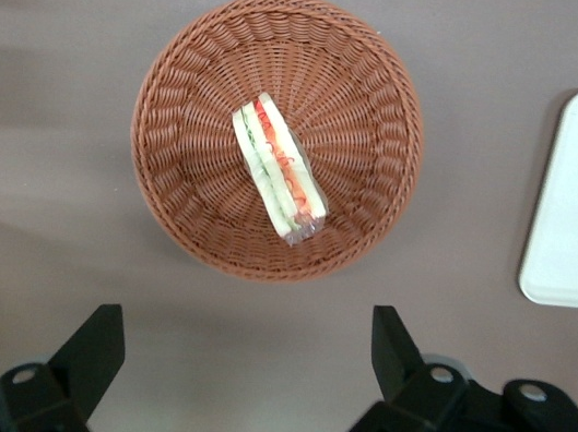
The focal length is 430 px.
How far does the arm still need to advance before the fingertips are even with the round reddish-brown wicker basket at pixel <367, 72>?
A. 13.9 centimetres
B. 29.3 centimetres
B

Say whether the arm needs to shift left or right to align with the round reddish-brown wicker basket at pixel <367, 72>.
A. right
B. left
A

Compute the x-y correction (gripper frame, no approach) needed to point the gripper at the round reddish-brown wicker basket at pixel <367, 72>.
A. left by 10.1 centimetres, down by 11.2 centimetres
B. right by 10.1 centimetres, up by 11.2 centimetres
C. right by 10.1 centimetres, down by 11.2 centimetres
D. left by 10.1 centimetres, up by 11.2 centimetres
B

